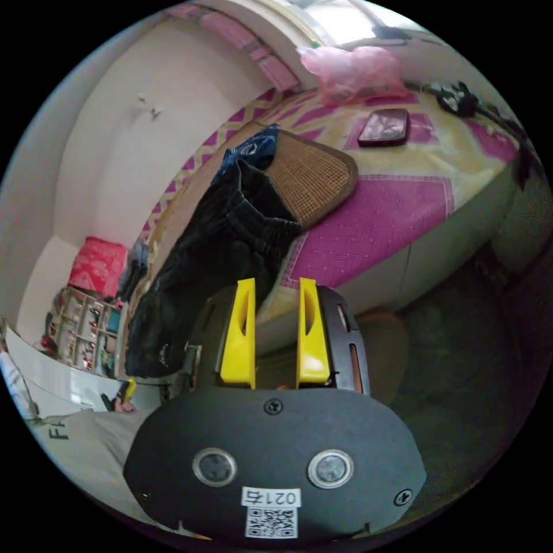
> Distance from the surface at (287, 190) to the surface at (192, 149)?
It comes to 2.148 meters.
> Give me the range from the camera to the surface at (287, 190).
The camera is 0.283 meters from the surface at (287, 190).
> Give me the range from the camera to the surface at (378, 276).
Around 0.173 meters.
> Does the surface at (150, 318) or the surface at (207, 174) sit farther from the camera?
That's the surface at (207, 174).
> what is distance between the surface at (363, 213) and the surface at (207, 174)
approx 1.234 meters
> Not the pixel distance, the real one: how far is the surface at (150, 318) from the surface at (378, 276)?
Roughly 0.660 meters.
> Measured from the camera, is the surface at (192, 149) farther than the surface at (363, 213)? Write 1 for yes and 0 for no.
1
